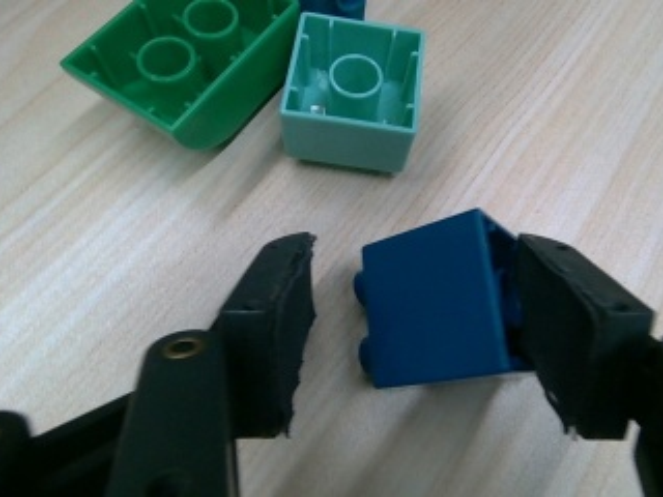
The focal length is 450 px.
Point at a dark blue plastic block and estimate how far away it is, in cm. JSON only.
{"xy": [427, 282], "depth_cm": 8.8}
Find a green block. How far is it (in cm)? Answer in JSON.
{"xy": [187, 56], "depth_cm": 10.8}
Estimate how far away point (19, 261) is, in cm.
10.7
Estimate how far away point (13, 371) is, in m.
0.10
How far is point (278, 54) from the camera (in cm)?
11.5
